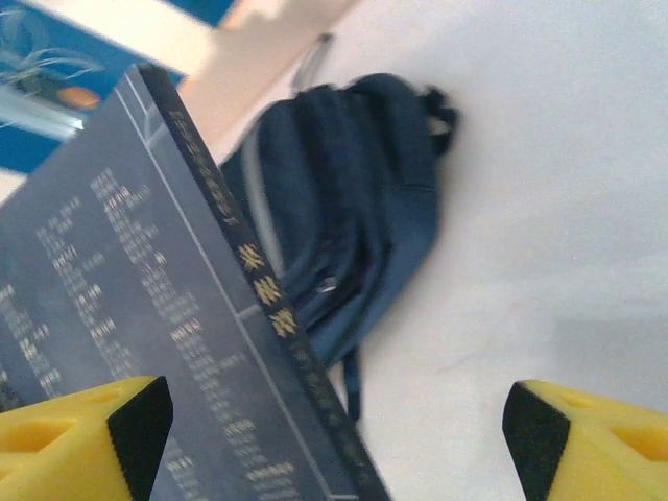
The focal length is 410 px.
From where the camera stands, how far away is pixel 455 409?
31.7 centimetres

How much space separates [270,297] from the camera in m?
0.100

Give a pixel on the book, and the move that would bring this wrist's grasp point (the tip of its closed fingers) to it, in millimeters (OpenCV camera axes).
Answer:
[136,313], offset (-57, -16, 21)

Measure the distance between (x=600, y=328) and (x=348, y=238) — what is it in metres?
0.190

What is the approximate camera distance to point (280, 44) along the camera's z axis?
64.0cm

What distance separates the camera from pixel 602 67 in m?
0.283

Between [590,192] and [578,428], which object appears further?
[590,192]

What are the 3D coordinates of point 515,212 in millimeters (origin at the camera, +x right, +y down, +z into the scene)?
(140, -29, 313)

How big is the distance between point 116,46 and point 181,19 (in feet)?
0.432

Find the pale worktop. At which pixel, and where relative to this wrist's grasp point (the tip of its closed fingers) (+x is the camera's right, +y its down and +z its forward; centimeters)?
(543, 209), offset (15.2, -6.4, 20.2)

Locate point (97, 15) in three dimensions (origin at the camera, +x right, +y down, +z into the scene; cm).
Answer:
(-34.3, -34.4, 59.3)

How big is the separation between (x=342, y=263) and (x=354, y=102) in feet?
0.495

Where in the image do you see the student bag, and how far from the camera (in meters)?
(344,209), 0.351 meters

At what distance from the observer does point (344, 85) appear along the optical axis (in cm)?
54.0

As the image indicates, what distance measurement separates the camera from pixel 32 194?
4.79 inches

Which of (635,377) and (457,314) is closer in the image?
(635,377)

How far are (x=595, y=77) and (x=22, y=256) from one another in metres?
0.347

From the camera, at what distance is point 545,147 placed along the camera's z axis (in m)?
0.304

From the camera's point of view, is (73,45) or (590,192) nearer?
(590,192)

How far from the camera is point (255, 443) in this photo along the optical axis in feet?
0.355
